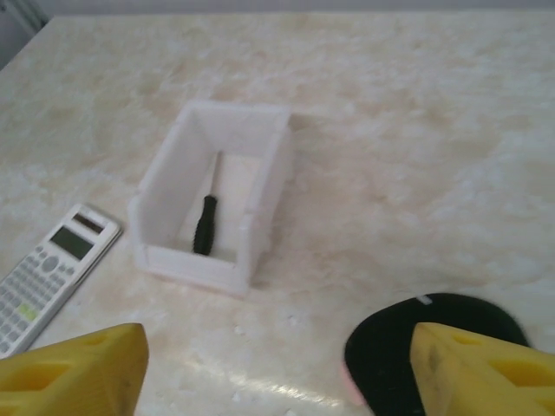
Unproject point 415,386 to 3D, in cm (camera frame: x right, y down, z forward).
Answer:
(9.1, 11.5, 22.3)

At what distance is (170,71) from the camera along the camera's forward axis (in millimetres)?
541

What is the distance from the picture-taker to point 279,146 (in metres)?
0.319

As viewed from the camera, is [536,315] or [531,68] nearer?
[536,315]

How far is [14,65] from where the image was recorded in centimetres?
64.3

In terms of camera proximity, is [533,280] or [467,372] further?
[533,280]

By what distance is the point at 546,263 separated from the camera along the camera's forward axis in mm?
294

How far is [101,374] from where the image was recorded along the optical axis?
0.231 ft

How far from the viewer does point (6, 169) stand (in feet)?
1.601

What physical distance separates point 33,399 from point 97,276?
349mm

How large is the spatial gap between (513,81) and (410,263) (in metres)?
0.276

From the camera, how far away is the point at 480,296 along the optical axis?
0.952 feet

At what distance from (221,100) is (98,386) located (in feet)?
1.501

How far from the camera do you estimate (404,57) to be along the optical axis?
1.515 ft

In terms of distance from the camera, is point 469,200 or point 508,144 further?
point 508,144

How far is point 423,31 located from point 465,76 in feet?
0.357

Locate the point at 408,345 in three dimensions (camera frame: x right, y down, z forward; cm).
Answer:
(9.0, 9.2, 23.3)

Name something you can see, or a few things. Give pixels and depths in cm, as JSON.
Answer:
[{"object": "white plastic bin", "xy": [270, 185], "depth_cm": 31.8}, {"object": "small black-handled screwdriver", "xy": [205, 224], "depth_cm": 36.0}]
